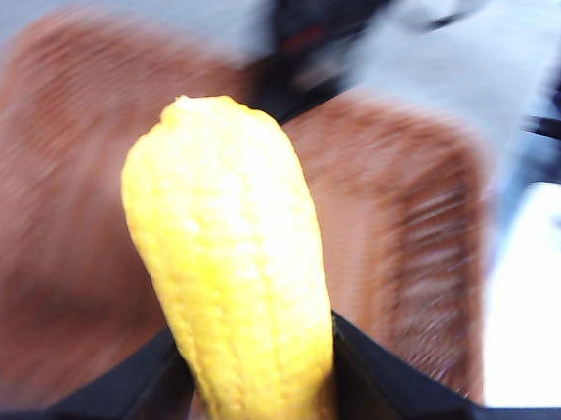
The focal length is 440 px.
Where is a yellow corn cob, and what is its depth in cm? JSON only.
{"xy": [236, 283], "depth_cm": 8.5}
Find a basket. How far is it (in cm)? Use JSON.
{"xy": [50, 245], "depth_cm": 26.5}
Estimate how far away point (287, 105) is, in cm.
26.3
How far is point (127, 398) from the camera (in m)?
0.076
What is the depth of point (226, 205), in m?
0.082
